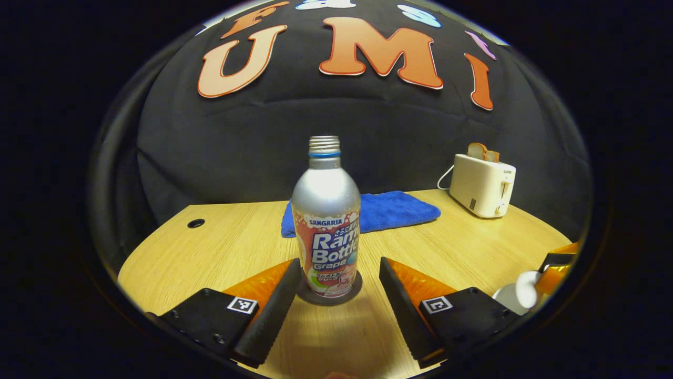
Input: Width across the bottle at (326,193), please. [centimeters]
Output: 5.2
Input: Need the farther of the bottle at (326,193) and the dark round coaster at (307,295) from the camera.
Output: dark round coaster
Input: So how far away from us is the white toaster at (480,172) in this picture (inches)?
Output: 12.8
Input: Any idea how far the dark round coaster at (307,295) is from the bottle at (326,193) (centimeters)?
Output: 14.1
